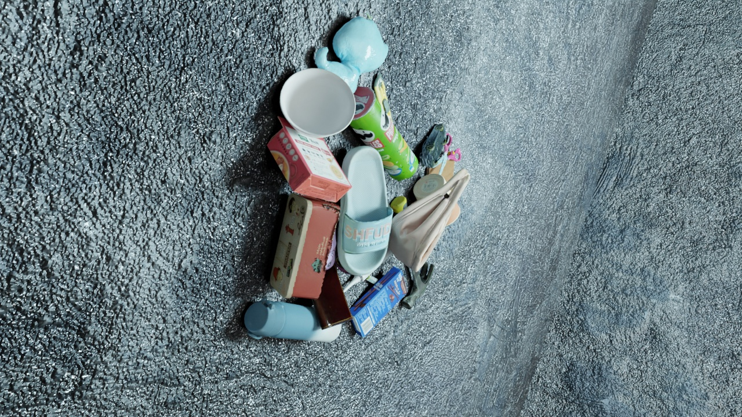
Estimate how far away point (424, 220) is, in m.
1.081
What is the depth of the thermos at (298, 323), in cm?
96.9
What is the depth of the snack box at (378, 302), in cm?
121.2
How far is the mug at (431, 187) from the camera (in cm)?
126.0
